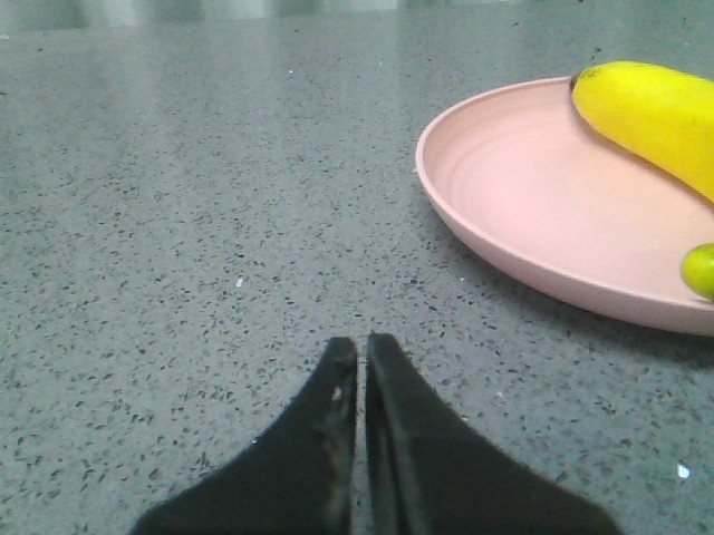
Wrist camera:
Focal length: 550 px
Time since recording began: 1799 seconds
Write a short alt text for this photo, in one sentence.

A pink plate holding yellow and green items sits on a speckled grey surface, with dark gripper fingers in front.

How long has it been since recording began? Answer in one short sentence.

It has been 1799 seconds since recording began.

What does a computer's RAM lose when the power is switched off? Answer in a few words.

The data stored in it

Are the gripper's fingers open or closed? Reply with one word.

Closed

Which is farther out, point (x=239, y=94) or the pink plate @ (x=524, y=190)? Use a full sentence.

Of the two, point (x=239, y=94) and the pink plate @ (x=524, y=190), the farther is point (x=239, y=94).

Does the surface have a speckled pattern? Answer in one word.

Yes

